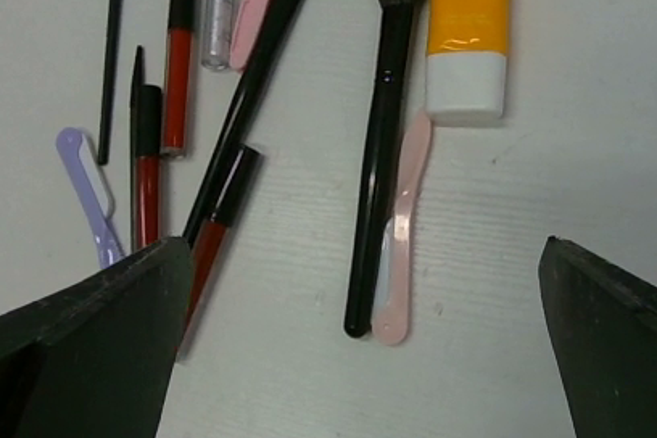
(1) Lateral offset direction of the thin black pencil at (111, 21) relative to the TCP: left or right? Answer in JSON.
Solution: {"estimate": "left"}
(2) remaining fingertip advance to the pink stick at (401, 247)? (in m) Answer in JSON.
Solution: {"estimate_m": 0.070}
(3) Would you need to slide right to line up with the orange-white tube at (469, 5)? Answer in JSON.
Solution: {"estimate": true}
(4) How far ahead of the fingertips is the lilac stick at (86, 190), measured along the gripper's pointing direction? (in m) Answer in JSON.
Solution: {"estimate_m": 0.116}
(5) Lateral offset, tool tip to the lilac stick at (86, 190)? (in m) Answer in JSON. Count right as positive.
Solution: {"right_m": -0.140}
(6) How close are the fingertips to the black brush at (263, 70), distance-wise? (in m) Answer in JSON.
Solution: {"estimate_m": 0.176}
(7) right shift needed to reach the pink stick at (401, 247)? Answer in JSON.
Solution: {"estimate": true}
